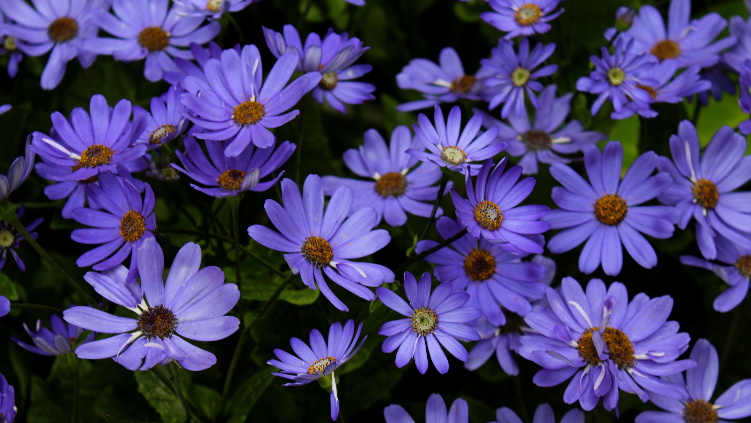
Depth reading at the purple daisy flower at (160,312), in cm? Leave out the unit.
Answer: 21.3
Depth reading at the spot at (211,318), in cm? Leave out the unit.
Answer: 20.9
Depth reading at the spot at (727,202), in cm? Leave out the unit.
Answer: 27.4
